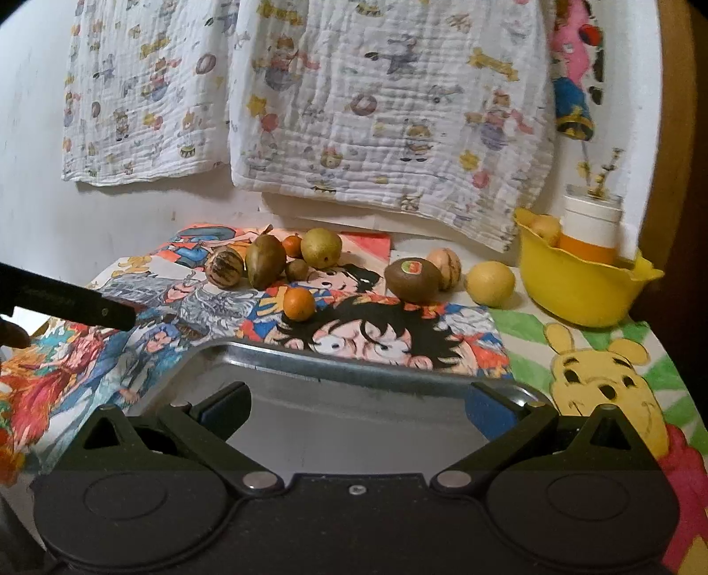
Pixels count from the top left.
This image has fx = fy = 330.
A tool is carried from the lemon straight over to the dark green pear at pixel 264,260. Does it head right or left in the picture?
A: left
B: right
A
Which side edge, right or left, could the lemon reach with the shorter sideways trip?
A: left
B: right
B
